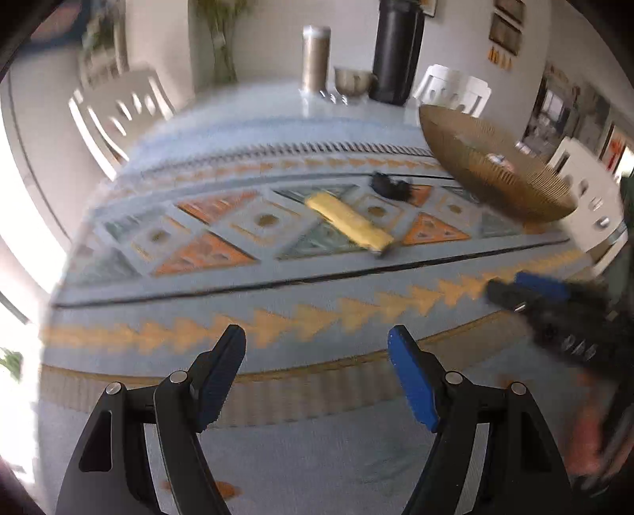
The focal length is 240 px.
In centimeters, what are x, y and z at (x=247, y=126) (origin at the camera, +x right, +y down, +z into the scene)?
(-10.8, -22.2, 33.8)

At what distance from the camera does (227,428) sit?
101 mm

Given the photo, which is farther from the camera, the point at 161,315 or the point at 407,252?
the point at 407,252

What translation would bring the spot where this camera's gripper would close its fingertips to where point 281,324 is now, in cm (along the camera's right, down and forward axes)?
(-2.0, 0.1, 1.2)

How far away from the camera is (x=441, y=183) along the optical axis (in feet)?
0.861

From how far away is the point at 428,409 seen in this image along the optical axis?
0.063m

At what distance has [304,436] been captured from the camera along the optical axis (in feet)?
0.334

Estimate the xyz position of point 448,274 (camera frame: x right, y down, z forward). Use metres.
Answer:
(0.107, 0.008, 0.173)

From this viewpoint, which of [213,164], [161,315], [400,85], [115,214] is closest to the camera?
[161,315]

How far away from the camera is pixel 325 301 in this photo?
154 millimetres

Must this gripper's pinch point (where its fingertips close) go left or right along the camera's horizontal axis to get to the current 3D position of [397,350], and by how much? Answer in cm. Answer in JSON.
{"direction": "right", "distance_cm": 3.8}

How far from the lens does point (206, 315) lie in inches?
5.57

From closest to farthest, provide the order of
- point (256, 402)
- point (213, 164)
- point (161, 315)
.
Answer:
point (256, 402)
point (161, 315)
point (213, 164)

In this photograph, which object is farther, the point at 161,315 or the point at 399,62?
the point at 399,62

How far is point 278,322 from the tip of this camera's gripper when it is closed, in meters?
0.025

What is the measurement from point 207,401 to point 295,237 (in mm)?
140

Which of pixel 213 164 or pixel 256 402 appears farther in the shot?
pixel 213 164

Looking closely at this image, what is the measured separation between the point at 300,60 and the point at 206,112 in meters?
0.568

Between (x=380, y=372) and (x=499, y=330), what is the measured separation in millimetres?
105

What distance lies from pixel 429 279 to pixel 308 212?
0.115 meters

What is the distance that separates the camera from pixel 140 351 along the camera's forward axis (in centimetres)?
12.0

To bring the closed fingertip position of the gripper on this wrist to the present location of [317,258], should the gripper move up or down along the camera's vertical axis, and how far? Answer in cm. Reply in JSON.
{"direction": "up", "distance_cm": 3.9}

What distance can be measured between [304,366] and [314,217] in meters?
0.123

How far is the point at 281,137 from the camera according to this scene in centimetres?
30.9

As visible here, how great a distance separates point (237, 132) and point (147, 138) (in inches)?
7.83

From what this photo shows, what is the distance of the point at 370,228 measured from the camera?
0.181 m

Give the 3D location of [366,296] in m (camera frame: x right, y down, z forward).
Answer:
(0.034, 0.021, 0.158)
